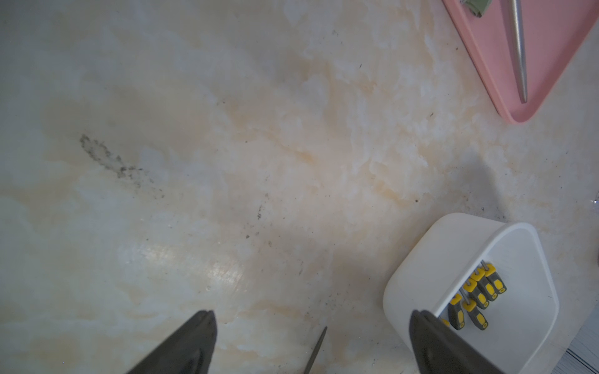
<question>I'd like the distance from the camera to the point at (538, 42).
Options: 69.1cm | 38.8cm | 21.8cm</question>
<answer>21.8cm</answer>
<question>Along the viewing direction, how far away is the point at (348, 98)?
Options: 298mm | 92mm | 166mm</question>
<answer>166mm</answer>
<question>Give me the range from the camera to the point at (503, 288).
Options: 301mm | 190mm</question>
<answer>301mm</answer>
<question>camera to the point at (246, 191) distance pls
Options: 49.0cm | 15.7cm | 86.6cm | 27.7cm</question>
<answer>15.7cm</answer>
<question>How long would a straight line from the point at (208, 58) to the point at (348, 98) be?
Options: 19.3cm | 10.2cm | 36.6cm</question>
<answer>10.2cm</answer>
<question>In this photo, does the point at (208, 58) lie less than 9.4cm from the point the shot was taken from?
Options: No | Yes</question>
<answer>No</answer>
